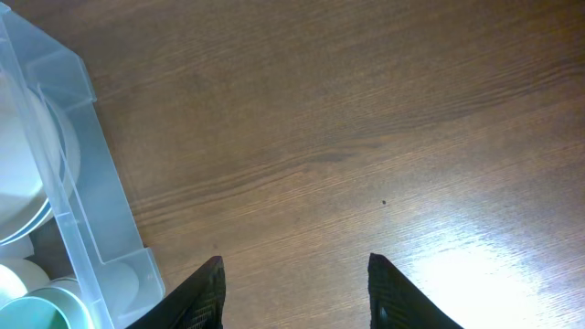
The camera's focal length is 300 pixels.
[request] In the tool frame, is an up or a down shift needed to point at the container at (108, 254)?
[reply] down
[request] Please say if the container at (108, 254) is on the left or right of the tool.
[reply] left
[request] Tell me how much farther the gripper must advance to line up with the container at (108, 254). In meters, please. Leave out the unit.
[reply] 0.226
